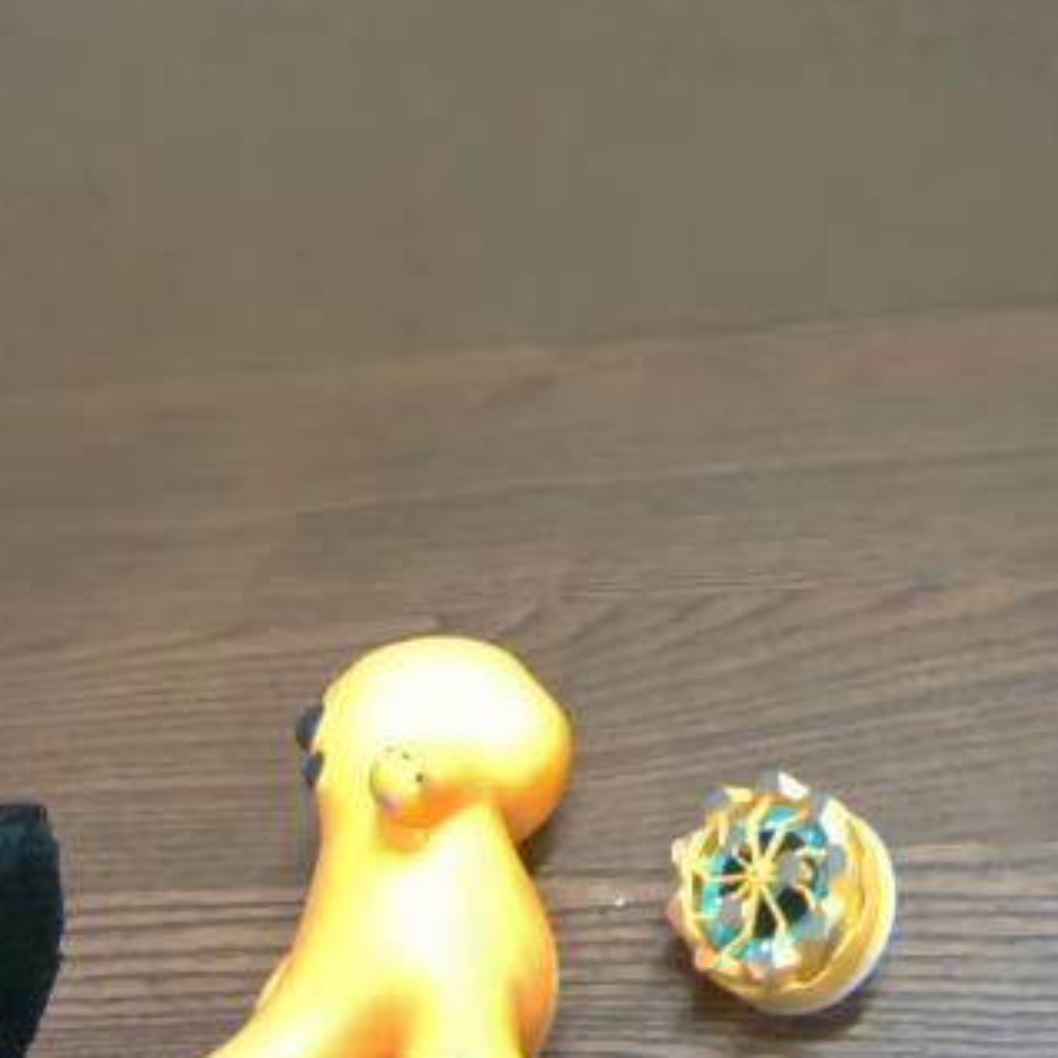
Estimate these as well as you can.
1. Would nudging the small round gold toy seen at (783, 903) leftward in the camera's view give it more room from the orange dinosaur toy seen at (414, 979)?
No
2. Which side should I shove the small round gold toy seen at (783, 903) from, left or right, so it slides out of the frame across the closer side edge?
Left
